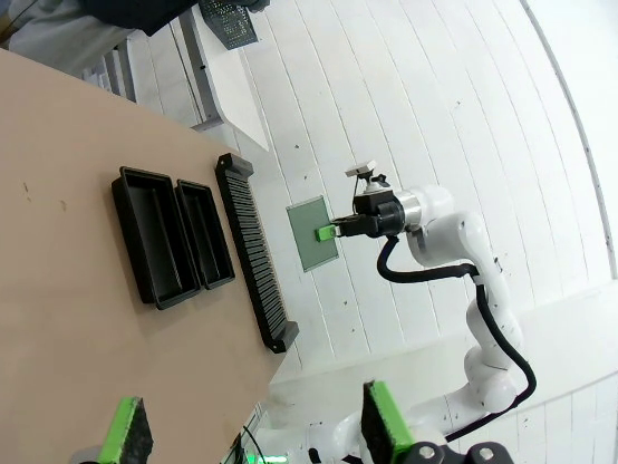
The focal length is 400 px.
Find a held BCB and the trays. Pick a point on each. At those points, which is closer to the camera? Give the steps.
Held BCB: pixel (312, 234), depth ≈ 69.6 cm
Trays: pixel (173, 234), depth ≈ 60.4 cm
Compare the depths: 60.4 < 69.6
Answer: trays
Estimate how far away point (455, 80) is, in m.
1.812
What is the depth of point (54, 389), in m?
0.322
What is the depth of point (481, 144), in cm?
182.3
